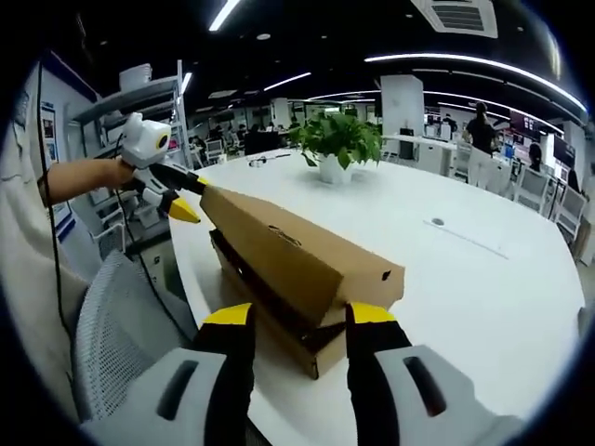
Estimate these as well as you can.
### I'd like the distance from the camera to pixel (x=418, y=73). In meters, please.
approx. 3.575 m

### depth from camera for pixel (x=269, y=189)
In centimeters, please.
approx. 79.9 cm

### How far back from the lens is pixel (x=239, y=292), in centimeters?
approx. 31.8 cm

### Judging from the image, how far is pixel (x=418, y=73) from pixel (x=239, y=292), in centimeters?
approx. 638.9 cm

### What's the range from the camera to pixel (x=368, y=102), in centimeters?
approx. 516.7 cm

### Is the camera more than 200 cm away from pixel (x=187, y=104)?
yes

